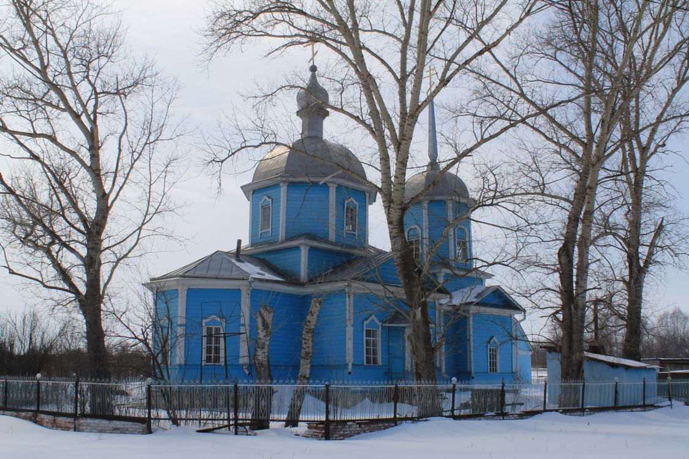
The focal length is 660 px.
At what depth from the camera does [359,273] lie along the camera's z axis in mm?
18734

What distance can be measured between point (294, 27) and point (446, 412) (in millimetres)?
7778

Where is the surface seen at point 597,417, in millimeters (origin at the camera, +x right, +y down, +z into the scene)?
(5107, 3802, 13422)

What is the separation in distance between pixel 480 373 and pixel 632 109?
9.26 metres

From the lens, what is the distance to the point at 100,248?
14516mm

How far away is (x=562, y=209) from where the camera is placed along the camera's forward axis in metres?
15.1

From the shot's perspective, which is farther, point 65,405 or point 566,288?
point 566,288

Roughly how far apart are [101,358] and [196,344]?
12.4 feet

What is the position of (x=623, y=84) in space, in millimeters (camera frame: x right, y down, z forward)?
(6055, -3140, 14414)

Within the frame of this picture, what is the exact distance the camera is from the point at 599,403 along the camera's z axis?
1516cm

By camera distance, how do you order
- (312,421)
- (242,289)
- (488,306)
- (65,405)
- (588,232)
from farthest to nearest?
1. (488,306)
2. (242,289)
3. (588,232)
4. (65,405)
5. (312,421)

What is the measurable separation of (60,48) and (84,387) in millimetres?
7682

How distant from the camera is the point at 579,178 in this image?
597 inches

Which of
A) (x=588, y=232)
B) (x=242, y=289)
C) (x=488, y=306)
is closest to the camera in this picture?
(x=588, y=232)

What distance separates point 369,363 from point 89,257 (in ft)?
26.9

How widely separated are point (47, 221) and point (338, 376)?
839cm

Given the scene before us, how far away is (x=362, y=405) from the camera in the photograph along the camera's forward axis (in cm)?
1080

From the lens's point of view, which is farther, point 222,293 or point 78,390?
point 222,293

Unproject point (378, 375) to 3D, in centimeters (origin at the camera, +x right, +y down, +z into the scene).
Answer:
(95, 411, 1869)

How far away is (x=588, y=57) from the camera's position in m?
14.9

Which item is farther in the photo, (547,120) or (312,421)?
(547,120)

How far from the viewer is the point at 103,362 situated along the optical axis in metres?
14.1

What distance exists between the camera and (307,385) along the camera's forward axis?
10.7 meters
